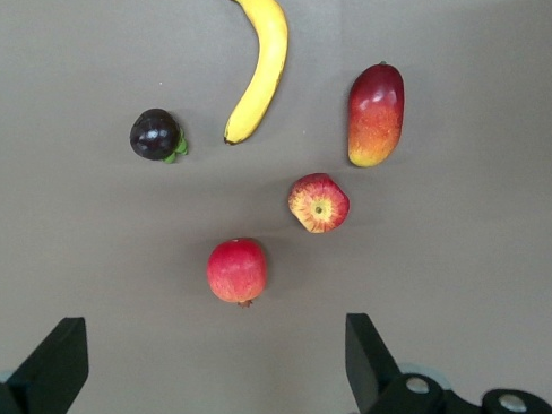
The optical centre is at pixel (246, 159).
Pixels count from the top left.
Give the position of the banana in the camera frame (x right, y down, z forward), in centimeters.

[2.0, -16.8, 50.0]

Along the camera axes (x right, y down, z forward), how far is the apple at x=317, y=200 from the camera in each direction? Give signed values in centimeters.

[8.1, 4.7, 50.7]

